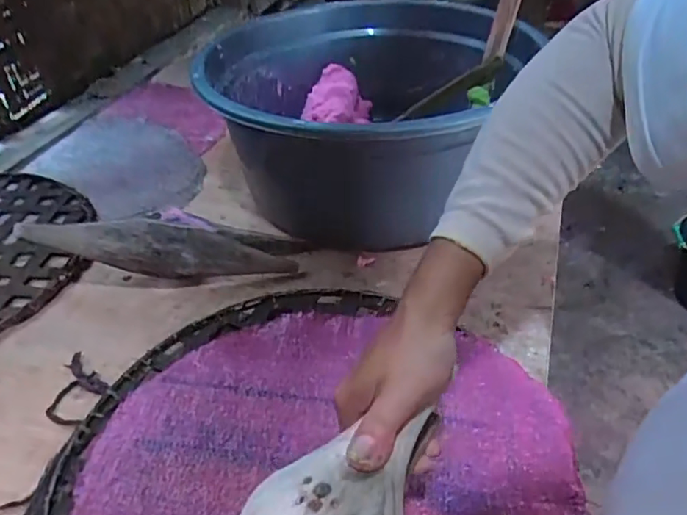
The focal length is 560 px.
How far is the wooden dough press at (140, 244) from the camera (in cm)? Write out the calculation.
Edge pixels: (26, 223), (284, 273)
Actual size ≈ 27.0 cm
Size in pixels = √((284 − 26)² + (273 − 223)²) = 263 px
Depth = focal length × actual size ÷ size in pixels = 560 × 27.0 ÷ 263 = 57.5 cm
